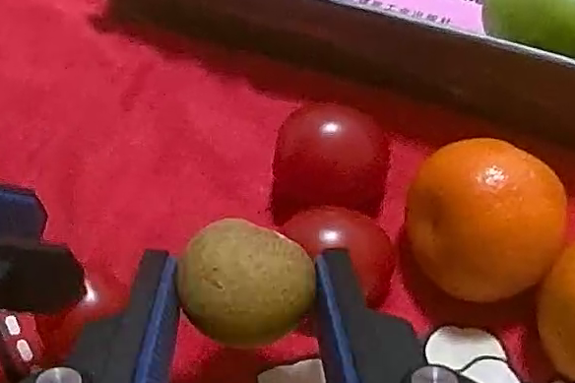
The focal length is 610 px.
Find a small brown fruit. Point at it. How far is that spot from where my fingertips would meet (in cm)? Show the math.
Where the fingertips would meet: at (255, 278), depth ≈ 12.9 cm
Small brown fruit: at (242, 278), depth ≈ 10.9 cm
Ahead = object depth - fingertip depth = 10.9 - 12.9 = -2.0 cm
Right of the fingertips ≈ -0.3 cm
Down from the fingertips ≈ -0.6 cm
Distance = √(ahead² + right² + down²) = √((-2.0)² + (-0.3)² + (-0.6)²) = 2.1 cm
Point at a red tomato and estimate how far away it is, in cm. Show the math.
Pixel: (318, 229)
Edges: (307, 209), (390, 278)
Size in the image = √((390 - 307)² + (278 - 209)²) = 108 px
Physical size ≈ 2.8 cm
Distance from the camera = focal length × physical size / size in the image = 610 × 2.8 / 108 = 15.8 cm
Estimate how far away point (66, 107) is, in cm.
20.4
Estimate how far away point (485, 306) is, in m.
0.14
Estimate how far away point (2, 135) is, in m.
0.20
